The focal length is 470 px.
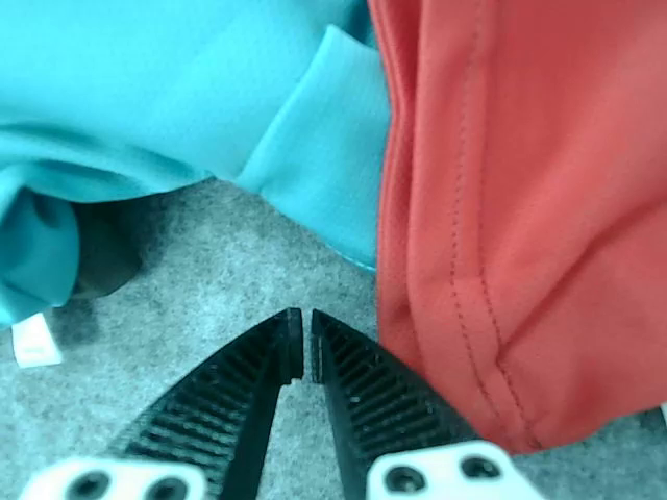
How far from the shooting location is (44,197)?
0.11 metres

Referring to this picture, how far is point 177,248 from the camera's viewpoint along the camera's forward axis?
0.14 m

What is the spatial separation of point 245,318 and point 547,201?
0.08 meters

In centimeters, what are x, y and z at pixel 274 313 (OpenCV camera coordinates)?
(-1.3, 1.9, 13.2)

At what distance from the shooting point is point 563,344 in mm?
111

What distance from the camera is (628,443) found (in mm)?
120

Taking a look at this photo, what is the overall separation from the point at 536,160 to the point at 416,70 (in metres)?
0.03

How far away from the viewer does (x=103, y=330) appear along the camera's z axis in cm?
13.9

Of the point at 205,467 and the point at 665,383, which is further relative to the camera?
the point at 665,383

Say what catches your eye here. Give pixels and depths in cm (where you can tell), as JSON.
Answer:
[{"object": "red shirt", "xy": [521, 208], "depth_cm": 10.8}, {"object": "teal shirt", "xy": [157, 83]}]

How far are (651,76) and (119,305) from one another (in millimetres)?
145

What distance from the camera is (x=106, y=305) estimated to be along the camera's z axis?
0.14 m

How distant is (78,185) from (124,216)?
0.03m

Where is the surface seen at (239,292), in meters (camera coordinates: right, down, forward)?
(-0.023, 0.013, 0.133)

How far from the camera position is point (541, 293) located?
10.8 centimetres

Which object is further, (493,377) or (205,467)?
(493,377)

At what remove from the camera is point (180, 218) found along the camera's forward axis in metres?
0.14
